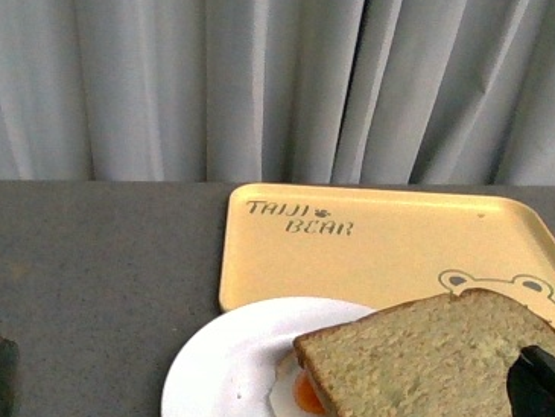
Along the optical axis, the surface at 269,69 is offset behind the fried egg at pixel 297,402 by 10.2 inches.
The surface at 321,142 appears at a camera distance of 26.4 inches.
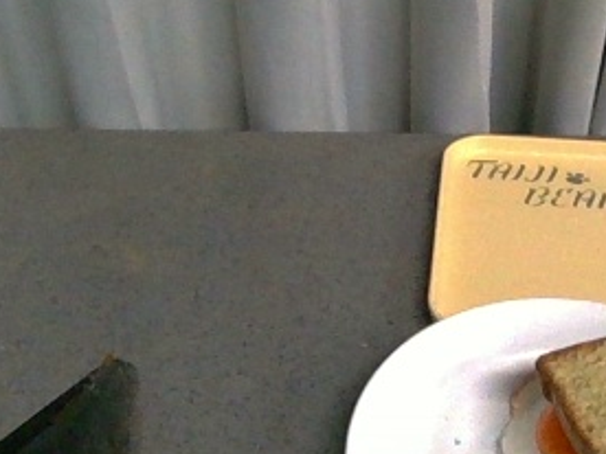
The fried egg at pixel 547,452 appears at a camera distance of 14.7 inches.
